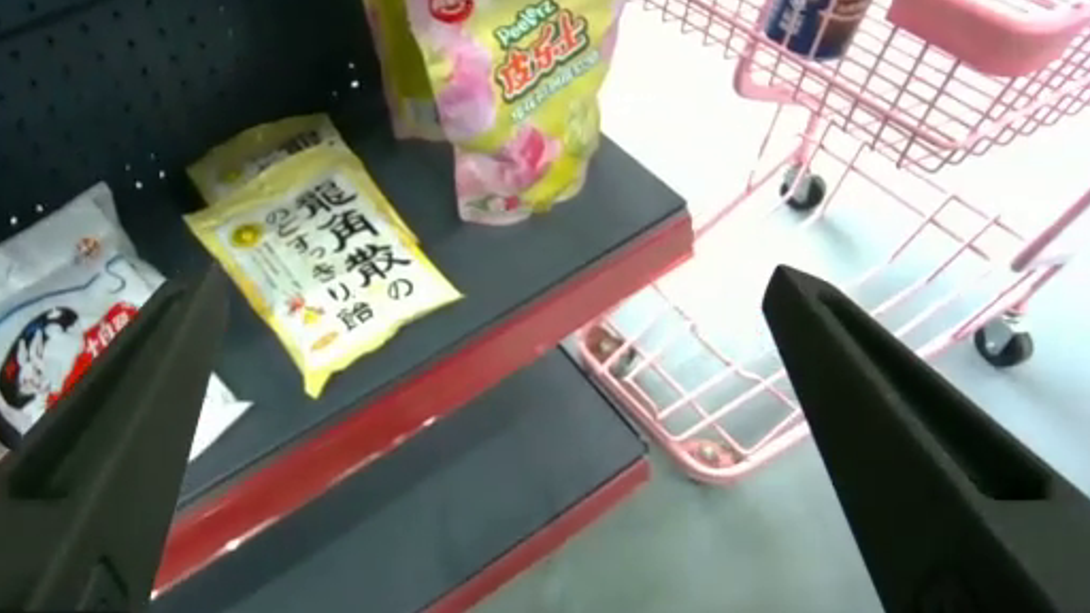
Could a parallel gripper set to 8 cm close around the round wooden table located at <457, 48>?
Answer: I don't see any round wooden table in this image.
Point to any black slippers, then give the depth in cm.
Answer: I don't see any black slippers in this image.
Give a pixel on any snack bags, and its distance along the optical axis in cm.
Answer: <326, 241>, 53.3 cm
